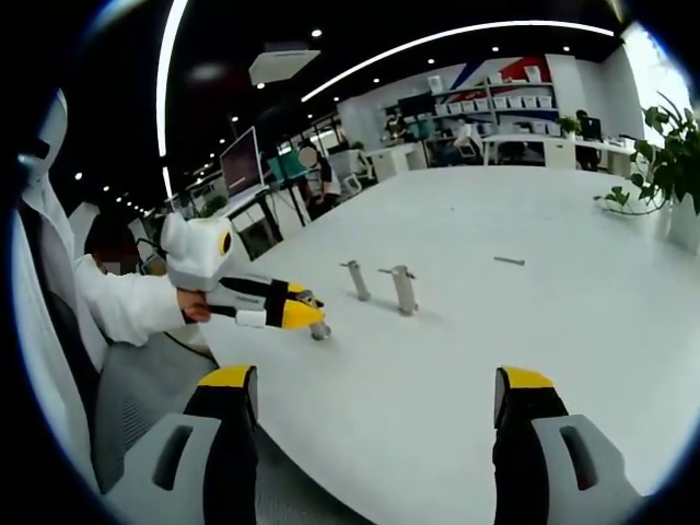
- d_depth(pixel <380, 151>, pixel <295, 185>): 1.45 m
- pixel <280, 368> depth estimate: 0.27 m
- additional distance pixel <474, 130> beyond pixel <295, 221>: 1.31 m
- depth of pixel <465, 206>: 0.54 m
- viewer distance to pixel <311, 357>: 0.27 m
